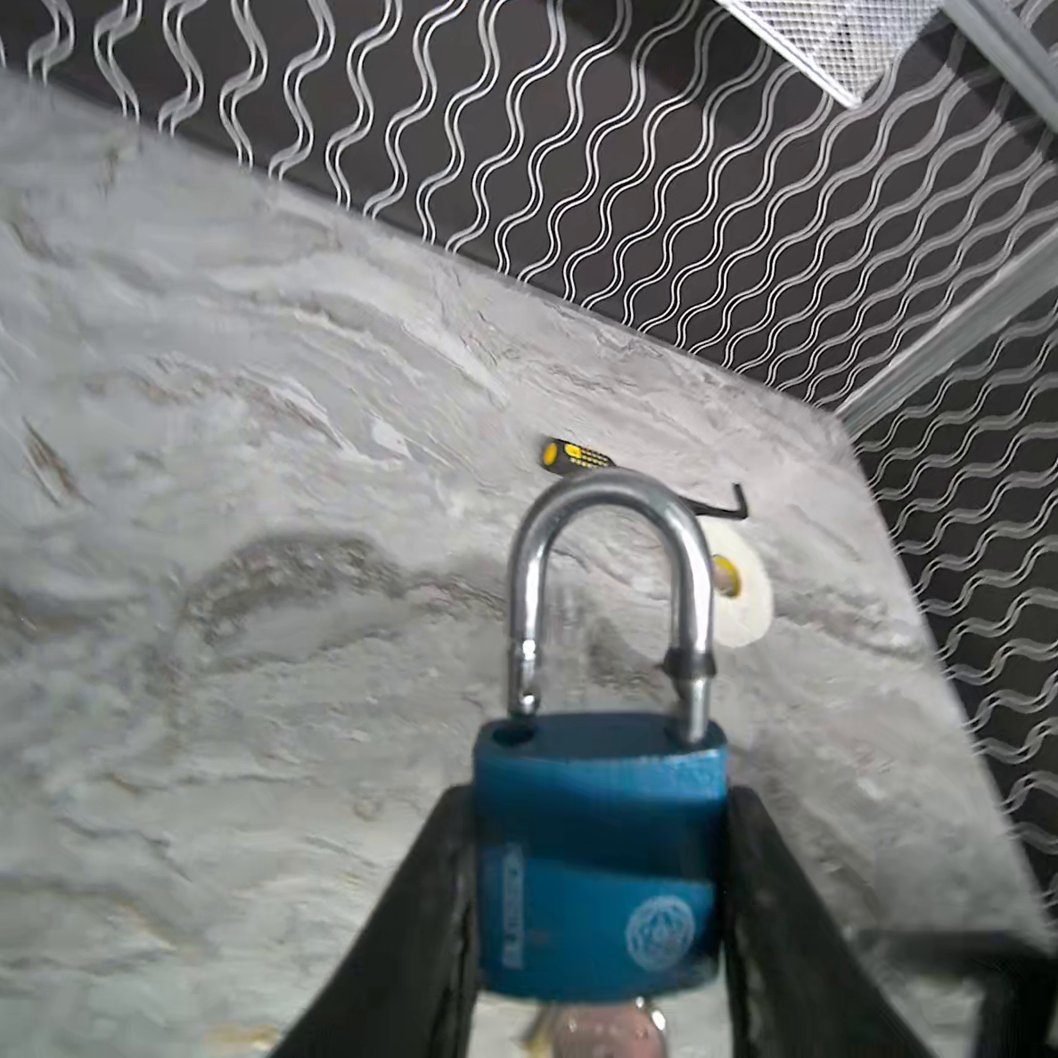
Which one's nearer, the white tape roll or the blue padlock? The blue padlock
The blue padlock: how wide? 1.4 in
